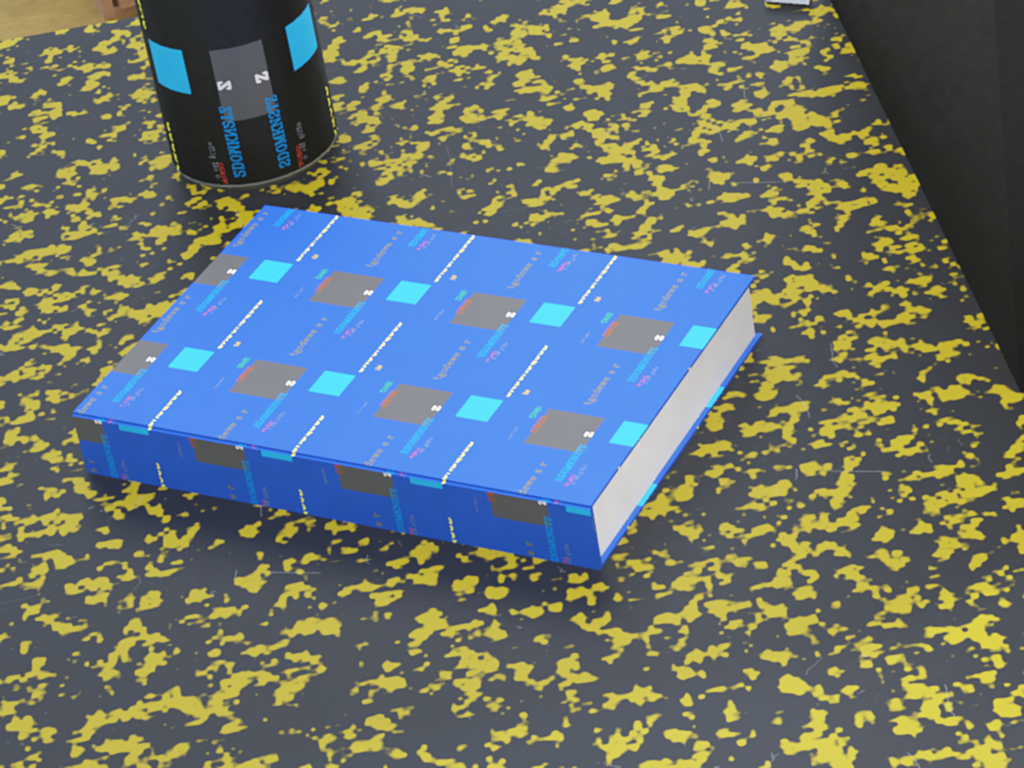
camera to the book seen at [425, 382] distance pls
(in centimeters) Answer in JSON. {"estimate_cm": 110}
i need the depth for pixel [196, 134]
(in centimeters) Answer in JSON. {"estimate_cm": 126}
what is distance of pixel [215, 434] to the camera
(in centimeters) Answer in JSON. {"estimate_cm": 110}
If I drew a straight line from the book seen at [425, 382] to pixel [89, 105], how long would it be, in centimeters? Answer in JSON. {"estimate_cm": 30}
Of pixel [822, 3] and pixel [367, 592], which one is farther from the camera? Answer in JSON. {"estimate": "pixel [822, 3]"}
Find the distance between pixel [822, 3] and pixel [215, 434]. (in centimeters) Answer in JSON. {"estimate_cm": 36}
